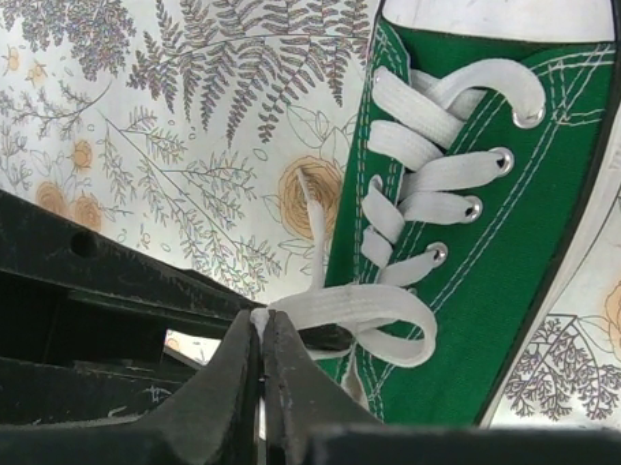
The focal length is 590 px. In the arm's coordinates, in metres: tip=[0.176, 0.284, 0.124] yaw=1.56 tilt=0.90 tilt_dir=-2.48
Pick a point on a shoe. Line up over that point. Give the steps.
Shoe: pixel (508, 98)
Going straight down, the gripper lands at: (367, 279)
Error right in the image: about 0.034 m
Error up in the image: about 0.056 m
Image right, in the arm's axes = (cos(yaw), sin(yaw)) = (cos(1.56), sin(1.56)) = (0.011, 1.000)
Image up, in the arm's axes = (-sin(yaw), cos(yaw)) = (-1.000, 0.011)
Move = error right * image right + error up * image up = 0.034 * (0.011, 1.000) + 0.056 * (-1.000, 0.011) = (-0.056, 0.035) m
New position = tip + move = (0.176, 0.284) + (-0.056, 0.035) = (0.120, 0.319) m
Length of the move = sqrt((-0.056)^2 + 0.035^2) = 0.066 m
Lined up before the move (within 0.02 m)? 0.066 >= 0.02, so no
